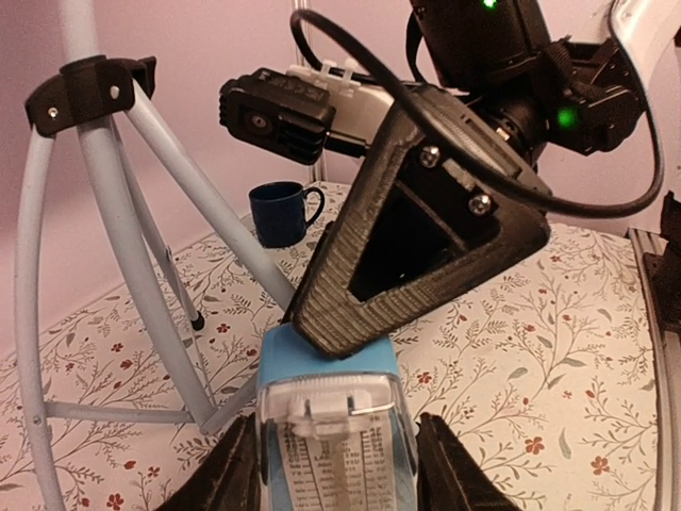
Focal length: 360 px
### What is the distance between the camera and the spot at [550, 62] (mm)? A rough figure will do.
Roughly 153 mm.

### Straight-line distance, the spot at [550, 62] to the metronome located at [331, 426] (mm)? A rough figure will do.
roughly 198 mm

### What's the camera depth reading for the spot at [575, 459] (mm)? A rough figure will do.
Roughly 217 mm from the viewpoint.

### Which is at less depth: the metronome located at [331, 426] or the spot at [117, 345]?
The metronome located at [331, 426] sits closer.

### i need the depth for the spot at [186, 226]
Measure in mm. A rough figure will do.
633 mm, roughly.

